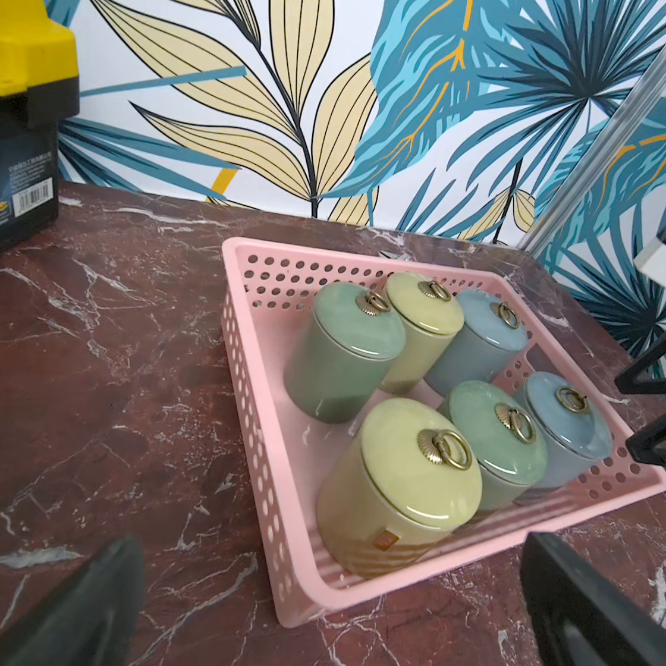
What's nearer the fingertips, the yellow canister at [429, 311] or the yellow-green canister at [401, 490]? Tell me briefly. Answer: It's the yellow-green canister that's closer.
How far should I advance the hand so its fingertips are level with the blue canister at [484, 346]? (Unit: centimetres) Tell me briefly. Answer: Estimated 26.4 centimeters.
How far should you strafe to line up with the blue canister at [484, 346]? (Unit: centimetres) Tell me briefly. Answer: Looks like 14.4 centimeters to the right.
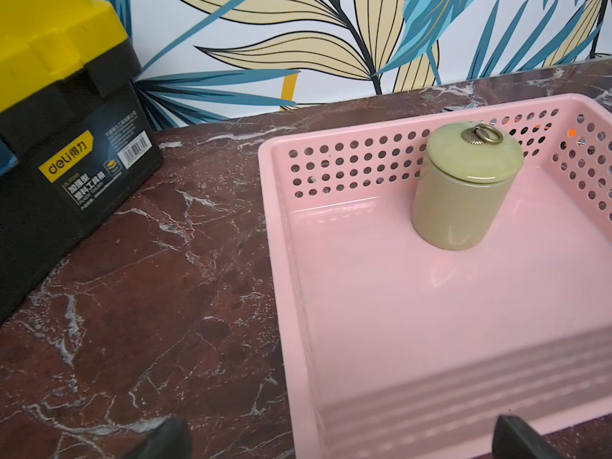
What's nearer the fingertips, the tea canister or the pink basket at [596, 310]? Tell me briefly. Answer: It's the tea canister that's closer.
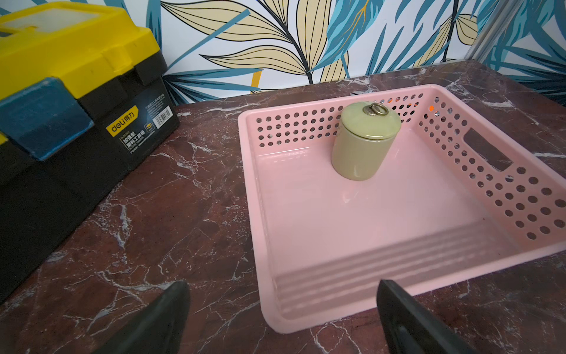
What's nearer the fingertips, the tea canister or the pink basket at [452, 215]? Tell me briefly. Answer: It's the tea canister that's closer.
